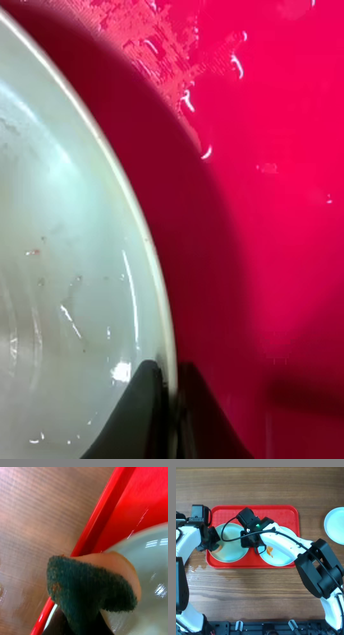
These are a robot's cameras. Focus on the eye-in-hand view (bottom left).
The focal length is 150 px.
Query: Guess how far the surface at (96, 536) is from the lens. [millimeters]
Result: 104 millimeters
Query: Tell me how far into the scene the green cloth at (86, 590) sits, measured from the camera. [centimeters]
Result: 6.4 centimeters
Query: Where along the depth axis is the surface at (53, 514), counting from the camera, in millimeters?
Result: 99 millimeters
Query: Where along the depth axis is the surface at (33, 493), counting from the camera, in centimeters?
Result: 9.4 centimeters
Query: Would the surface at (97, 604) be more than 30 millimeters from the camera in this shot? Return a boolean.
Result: True
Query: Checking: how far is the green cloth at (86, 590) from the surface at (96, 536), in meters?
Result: 0.048 meters
